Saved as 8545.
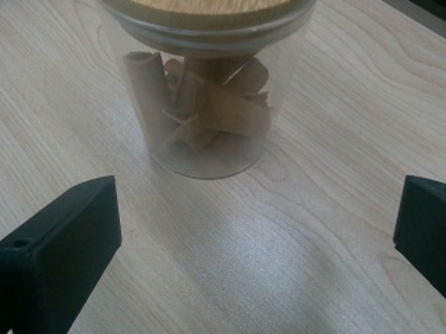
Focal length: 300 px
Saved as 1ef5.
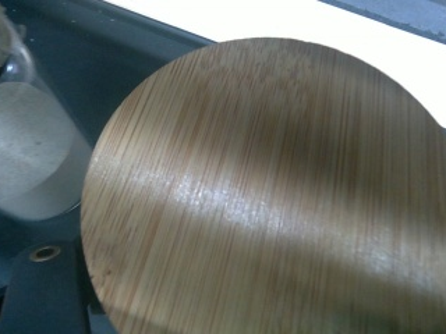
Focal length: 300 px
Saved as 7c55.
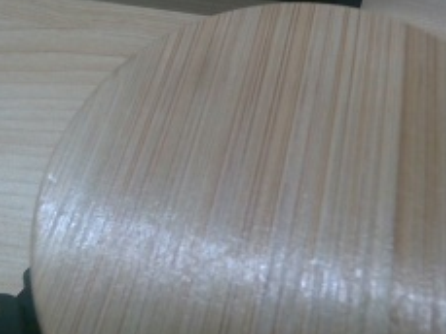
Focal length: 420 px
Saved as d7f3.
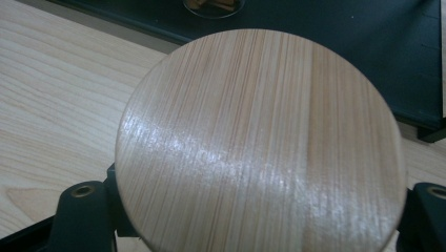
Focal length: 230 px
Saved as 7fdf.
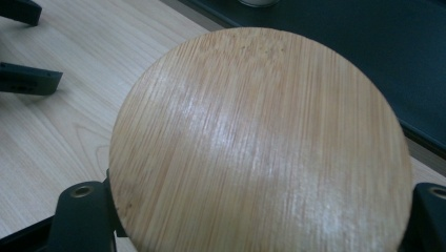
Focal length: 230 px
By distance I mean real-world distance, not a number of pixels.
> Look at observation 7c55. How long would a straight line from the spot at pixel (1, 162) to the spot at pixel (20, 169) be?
The segment joining the spot at pixel (1, 162) and the spot at pixel (20, 169) has a length of 0.009 meters.
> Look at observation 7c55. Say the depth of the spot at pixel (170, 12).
The spot at pixel (170, 12) lies at roughly 0.191 meters from the camera.
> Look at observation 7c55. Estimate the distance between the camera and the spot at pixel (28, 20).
The estimated depth of the spot at pixel (28, 20) from the camera is 0.196 meters.
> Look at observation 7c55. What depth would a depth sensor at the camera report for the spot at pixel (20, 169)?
The distance between the lens and the spot at pixel (20, 169) is 0.158 meters.
